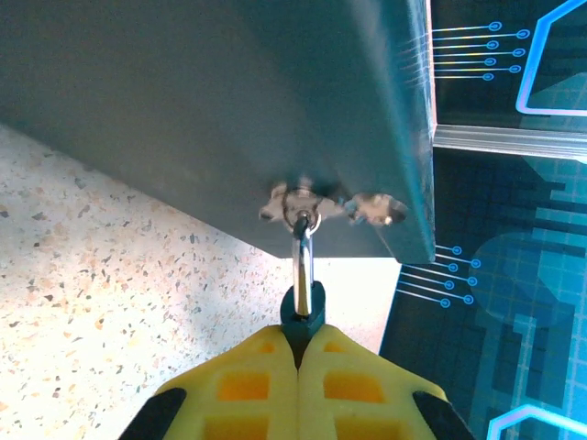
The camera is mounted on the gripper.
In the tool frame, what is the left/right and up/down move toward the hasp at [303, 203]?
Right: 0.1 cm, then up: 3.5 cm.
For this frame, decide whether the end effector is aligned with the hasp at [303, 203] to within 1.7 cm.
No.
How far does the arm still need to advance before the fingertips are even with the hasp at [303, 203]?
About 1.5 cm.
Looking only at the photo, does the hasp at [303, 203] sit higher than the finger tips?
Yes.
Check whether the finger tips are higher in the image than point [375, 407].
Yes.
